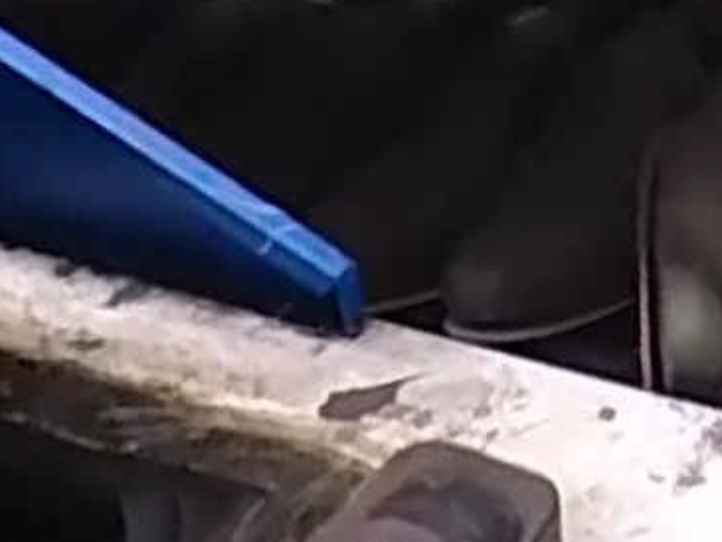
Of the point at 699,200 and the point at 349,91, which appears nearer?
the point at 699,200

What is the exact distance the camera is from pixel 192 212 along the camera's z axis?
713 mm

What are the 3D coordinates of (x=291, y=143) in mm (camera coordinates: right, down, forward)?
(-43, -81, 965)

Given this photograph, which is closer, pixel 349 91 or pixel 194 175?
pixel 194 175

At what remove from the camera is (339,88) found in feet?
3.21

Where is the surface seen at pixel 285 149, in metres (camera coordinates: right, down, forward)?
(-0.047, -0.077, 0.962)

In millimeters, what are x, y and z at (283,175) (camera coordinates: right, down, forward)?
(-48, -60, 954)

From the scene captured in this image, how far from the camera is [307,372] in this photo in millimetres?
671

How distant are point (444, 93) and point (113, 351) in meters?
0.30

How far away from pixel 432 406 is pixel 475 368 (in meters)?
0.03

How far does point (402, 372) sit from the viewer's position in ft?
2.15

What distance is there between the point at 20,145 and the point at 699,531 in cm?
39.3

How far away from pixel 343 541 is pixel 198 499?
0.506 ft

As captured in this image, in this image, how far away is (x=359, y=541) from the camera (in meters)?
0.46

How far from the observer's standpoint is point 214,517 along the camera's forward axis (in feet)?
1.95

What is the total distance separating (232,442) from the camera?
633 millimetres

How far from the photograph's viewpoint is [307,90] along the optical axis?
990 millimetres

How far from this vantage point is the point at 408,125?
923 mm

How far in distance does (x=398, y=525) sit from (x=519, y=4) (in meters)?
0.58

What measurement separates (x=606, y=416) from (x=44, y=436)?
0.23m
